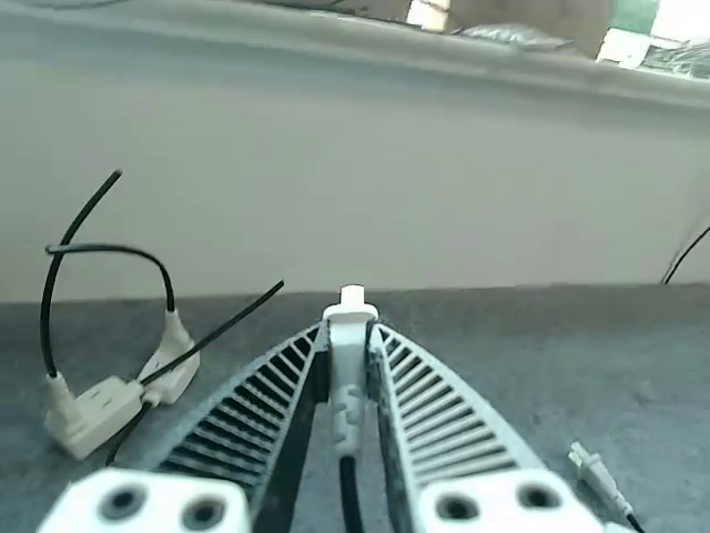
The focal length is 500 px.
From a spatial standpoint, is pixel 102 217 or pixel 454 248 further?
pixel 454 248

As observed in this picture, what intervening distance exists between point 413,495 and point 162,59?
1.243ft

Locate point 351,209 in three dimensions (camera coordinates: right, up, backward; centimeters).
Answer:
(-0.4, 5.6, -48.8)

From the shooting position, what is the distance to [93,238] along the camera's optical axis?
41.9cm

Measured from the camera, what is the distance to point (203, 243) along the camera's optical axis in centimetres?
45.4

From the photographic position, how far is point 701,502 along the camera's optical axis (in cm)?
35.3

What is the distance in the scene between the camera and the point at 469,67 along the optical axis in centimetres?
44.6

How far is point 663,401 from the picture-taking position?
458mm

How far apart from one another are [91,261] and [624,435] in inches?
18.27

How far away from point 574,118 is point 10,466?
0.560m

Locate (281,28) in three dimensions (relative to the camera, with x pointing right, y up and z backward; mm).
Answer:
(-54, 175, -371)

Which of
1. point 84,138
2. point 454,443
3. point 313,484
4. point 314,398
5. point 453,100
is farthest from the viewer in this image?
point 453,100

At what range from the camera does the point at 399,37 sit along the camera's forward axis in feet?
1.345

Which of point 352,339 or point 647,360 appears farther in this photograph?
point 647,360

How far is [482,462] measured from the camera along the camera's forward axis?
8.2 centimetres

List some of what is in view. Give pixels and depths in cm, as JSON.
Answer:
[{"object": "white plug", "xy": [352, 303], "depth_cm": 14.3}]

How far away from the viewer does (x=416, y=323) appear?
526 mm

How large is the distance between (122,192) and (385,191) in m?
0.234
